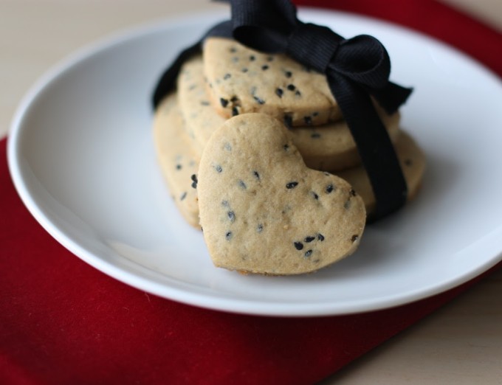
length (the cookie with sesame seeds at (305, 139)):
66 mm
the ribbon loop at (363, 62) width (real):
17 mm
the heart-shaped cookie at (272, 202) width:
48 mm
